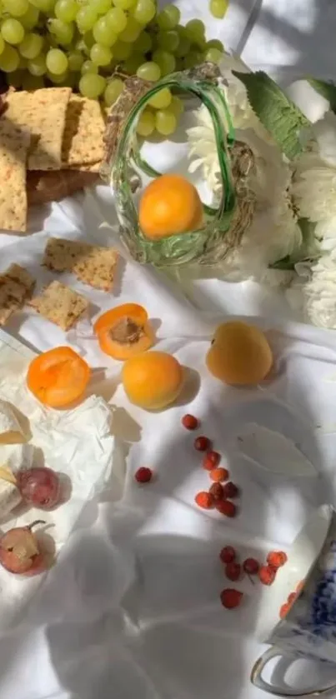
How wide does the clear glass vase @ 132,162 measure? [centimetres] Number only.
12.6
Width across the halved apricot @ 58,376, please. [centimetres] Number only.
4.2
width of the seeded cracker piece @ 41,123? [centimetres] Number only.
4.2
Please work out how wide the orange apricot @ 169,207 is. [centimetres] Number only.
4.7
